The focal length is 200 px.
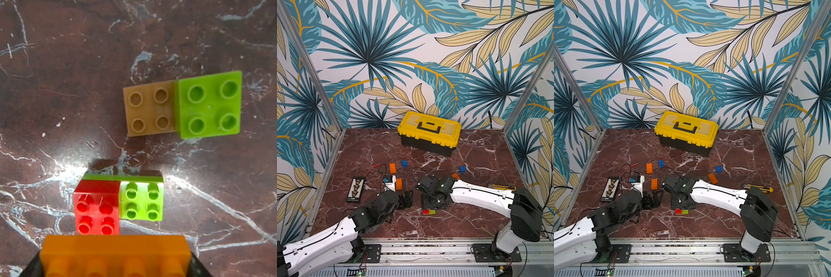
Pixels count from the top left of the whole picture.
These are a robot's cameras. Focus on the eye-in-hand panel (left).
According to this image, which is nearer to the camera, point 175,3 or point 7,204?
point 175,3

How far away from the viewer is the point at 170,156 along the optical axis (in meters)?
0.153

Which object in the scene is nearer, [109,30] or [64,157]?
[109,30]

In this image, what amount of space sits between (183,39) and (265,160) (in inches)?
3.88

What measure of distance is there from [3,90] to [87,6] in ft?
0.277

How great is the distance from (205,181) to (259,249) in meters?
0.074

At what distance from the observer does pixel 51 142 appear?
5.91 inches

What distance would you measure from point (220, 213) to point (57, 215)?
13.8cm

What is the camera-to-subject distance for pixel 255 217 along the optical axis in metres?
0.164

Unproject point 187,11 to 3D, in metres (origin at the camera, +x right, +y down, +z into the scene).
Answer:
(0.029, -0.073, 0.130)

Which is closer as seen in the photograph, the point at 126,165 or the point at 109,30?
the point at 109,30

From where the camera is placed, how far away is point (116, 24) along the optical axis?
0.431 feet

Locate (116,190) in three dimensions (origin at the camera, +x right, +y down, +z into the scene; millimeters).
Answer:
(-16, 34, 135)

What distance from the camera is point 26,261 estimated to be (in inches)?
7.03

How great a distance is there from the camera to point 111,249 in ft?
0.264

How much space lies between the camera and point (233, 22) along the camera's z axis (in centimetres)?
13.2

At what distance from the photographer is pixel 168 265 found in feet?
0.264

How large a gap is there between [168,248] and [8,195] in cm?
15.2

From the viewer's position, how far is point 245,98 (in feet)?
0.469

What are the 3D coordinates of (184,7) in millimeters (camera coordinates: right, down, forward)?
(28, -75, 130)

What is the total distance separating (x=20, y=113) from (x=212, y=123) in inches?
5.40
